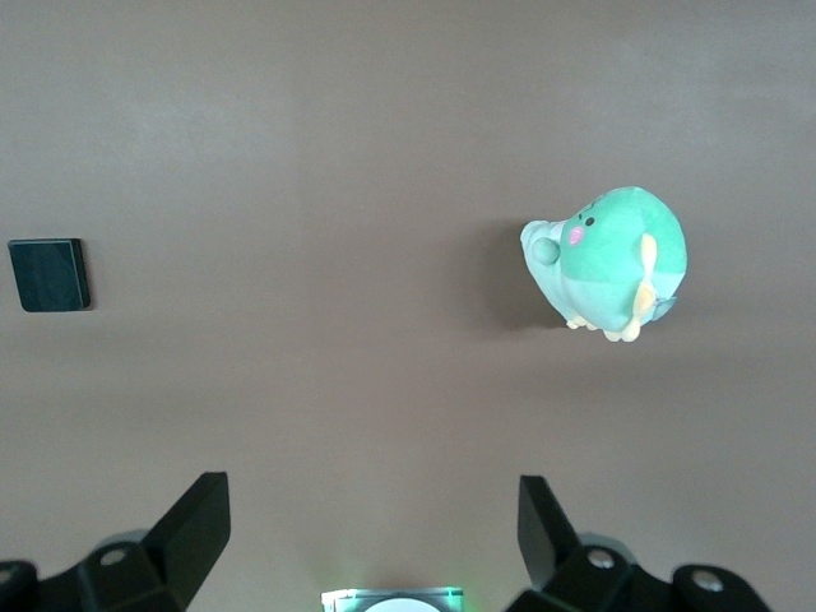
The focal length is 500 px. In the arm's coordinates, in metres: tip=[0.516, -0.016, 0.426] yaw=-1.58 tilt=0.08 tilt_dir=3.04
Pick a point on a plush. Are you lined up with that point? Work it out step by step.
Plush: at (607, 267)
Where the gripper would land: (400, 286)
Error right in the image: about 0.176 m
Error up in the image: about 0.041 m
Image right, in the arm's axes = (cos(yaw), sin(yaw)) = (cos(-1.58), sin(-1.58)) = (-0.009, -1.000)
Image up, in the arm's axes = (-sin(yaw), cos(yaw)) = (1.000, -0.009)
Move = error right * image right + error up * image up = 0.176 * (-0.009, -1.000) + 0.041 * (1.000, -0.009) = (0.039, -0.176) m
Target = tip + move = (0.516, -0.016) + (0.039, -0.176) = (0.555, -0.192) m
Length of the move = sqrt(0.039^2 + (-0.176)^2) = 0.180 m
Lined up (within 0.02 m)? 0.180 >= 0.02, so no
